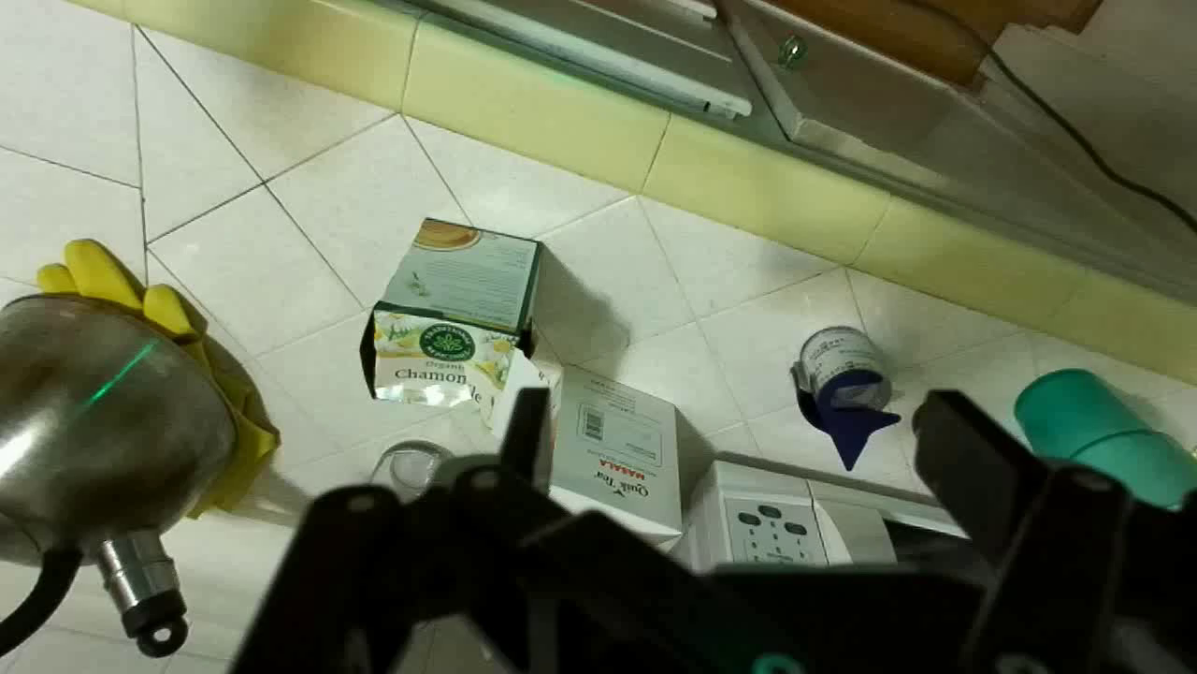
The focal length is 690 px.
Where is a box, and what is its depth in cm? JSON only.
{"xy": [446, 326], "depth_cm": 37.1}
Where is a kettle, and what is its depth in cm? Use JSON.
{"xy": [118, 433], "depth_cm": 45.1}
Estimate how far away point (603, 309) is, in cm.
49.3
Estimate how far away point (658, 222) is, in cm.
45.3
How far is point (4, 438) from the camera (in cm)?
42.0
